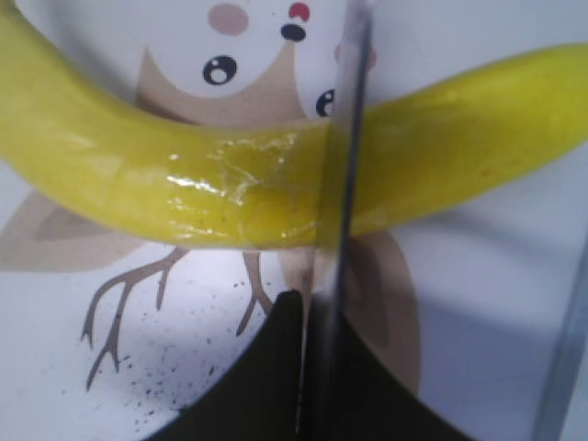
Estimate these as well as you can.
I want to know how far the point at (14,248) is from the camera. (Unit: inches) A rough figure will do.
It's about 5 in away.
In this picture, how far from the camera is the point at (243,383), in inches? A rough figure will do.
Somewhere near 3 in.
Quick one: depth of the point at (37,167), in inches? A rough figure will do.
The depth is 4 in.
